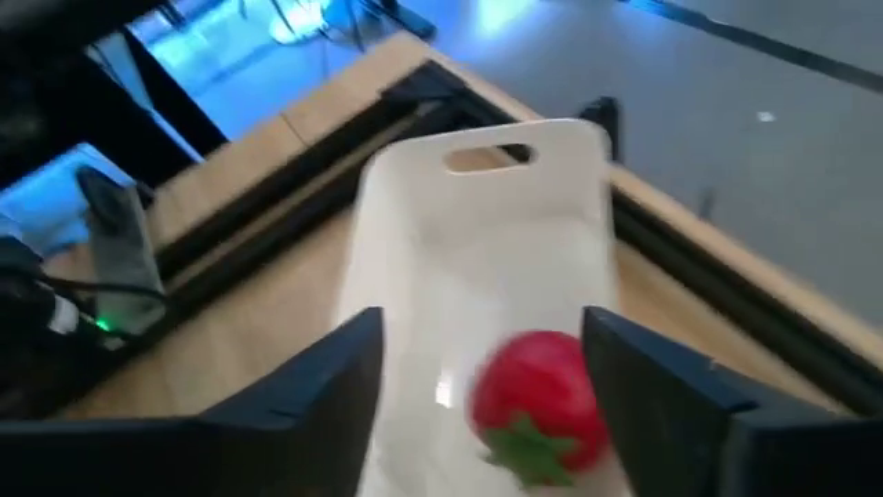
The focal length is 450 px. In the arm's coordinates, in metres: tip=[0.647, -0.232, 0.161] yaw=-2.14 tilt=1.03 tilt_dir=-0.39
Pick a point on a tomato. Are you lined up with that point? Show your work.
Tomato: at (538, 423)
Spot straight below the gripper: (540, 425)
Gap right in the picture: about -0.001 m
Gap up in the picture: about 0.001 m
Picture right, in the arm's axes = (cos(yaw), sin(yaw)) = (cos(-2.14), sin(-2.14)) = (-0.539, -0.842)
Picture up, in the arm's axes = (-sin(yaw), cos(yaw)) = (0.842, -0.539)
Move = gap right * picture right + gap up * picture up = -0.001 * (-0.539, -0.842) + 0.001 * (0.842, -0.539) = (0.001, 0.000) m
Goal = tip + move = (0.647, -0.232) + (0.001, 0.000) = (0.648, -0.232) m
Distance to move = sqrt(0.001^2 + 0.000^2) = 0.001 m
Lined up (within 0.02 m)? 0.001 < 0.02, so yes
